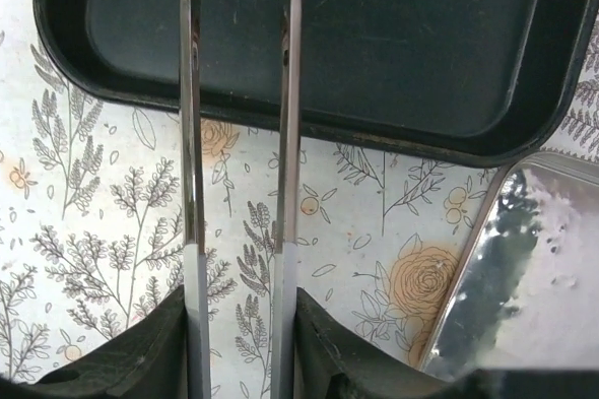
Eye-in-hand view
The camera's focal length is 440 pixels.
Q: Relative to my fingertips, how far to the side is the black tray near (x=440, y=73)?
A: 98 millimeters to the right.
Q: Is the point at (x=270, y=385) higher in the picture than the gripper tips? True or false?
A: False.
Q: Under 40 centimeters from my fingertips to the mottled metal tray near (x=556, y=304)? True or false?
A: True.
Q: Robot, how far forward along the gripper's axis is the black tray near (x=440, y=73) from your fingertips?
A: Roughly 121 millimeters.
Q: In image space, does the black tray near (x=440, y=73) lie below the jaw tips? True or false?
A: False.
